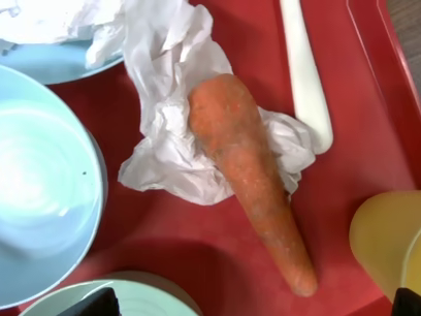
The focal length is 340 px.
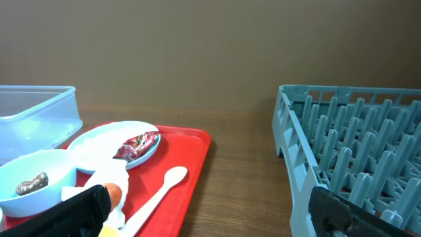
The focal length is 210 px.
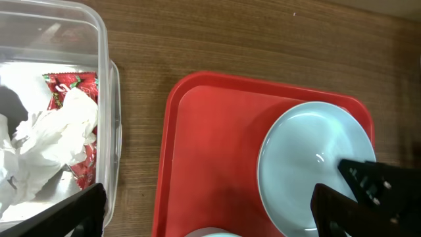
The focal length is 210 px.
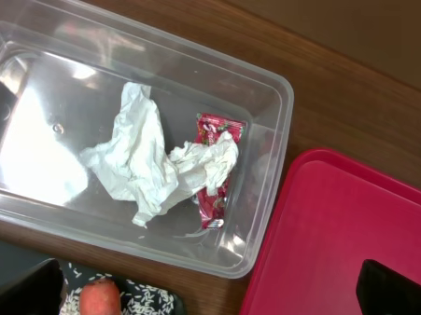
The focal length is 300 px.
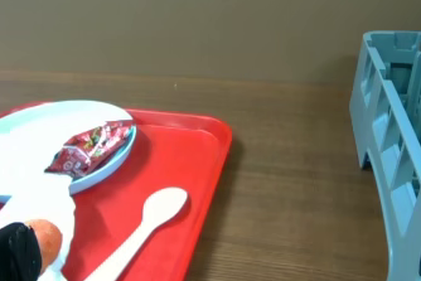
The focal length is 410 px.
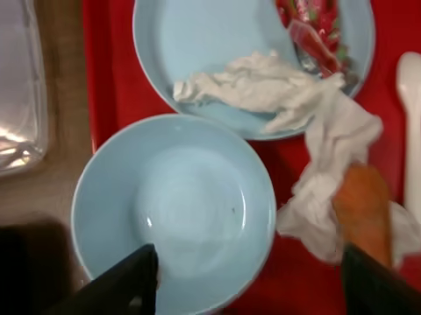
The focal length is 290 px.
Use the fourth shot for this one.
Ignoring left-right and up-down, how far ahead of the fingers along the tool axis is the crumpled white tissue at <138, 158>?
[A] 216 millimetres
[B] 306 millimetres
[A] 216 millimetres

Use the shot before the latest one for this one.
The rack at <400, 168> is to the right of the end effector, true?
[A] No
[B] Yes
[B] Yes

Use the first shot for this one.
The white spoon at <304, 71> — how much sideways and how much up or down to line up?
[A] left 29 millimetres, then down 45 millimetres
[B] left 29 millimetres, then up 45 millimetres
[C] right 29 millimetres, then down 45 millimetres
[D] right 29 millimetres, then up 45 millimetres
[D] right 29 millimetres, then up 45 millimetres

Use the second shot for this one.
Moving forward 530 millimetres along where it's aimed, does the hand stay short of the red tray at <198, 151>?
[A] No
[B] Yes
[A] No

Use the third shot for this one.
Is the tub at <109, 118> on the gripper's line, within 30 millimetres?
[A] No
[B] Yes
[A] No

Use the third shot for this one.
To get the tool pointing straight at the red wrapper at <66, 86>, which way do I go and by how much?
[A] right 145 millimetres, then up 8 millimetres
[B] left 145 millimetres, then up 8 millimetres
[B] left 145 millimetres, then up 8 millimetres

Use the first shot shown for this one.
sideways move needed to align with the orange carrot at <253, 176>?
left 2 millimetres

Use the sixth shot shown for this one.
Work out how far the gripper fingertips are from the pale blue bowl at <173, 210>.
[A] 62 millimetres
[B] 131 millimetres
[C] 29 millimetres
[B] 131 millimetres

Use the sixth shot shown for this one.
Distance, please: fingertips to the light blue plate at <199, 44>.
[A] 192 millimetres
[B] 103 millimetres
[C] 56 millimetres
[A] 192 millimetres

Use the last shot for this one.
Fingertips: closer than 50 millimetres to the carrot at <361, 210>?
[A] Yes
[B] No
[B] No

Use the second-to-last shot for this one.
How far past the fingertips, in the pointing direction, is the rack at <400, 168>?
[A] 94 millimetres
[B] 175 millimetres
[B] 175 millimetres

